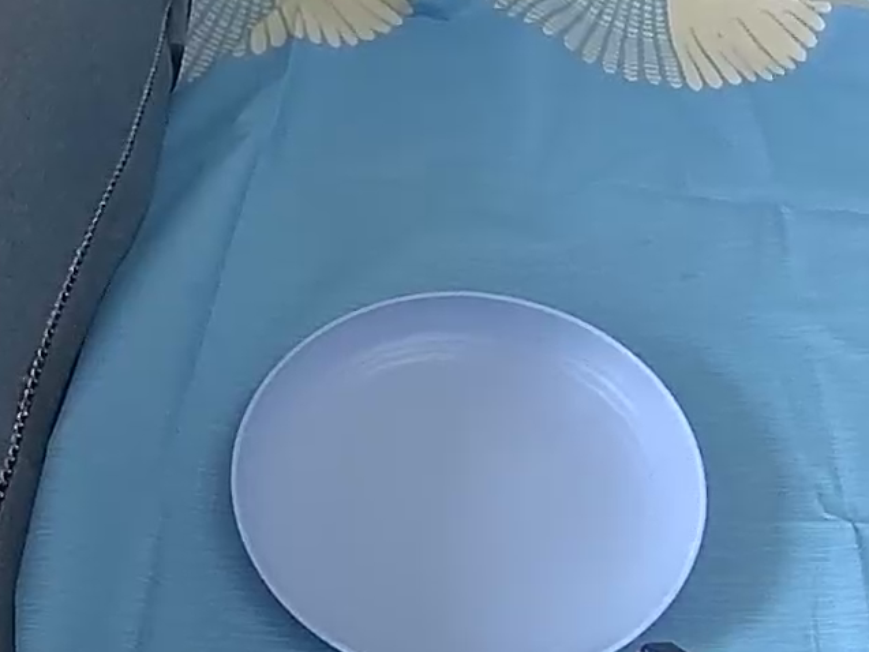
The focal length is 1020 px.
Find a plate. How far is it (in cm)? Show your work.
Position in the image: (471, 490)
Edges: (231, 490), (705, 490)
Size in pixels = 705 - 231 = 474 px
Real size ≈ 20.0 cm
Depth = focal length × real size / size in pixels = 1020 × 20.0 / 474 = 43.0 cm
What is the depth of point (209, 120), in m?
0.614
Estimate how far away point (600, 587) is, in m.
0.395
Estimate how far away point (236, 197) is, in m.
0.549
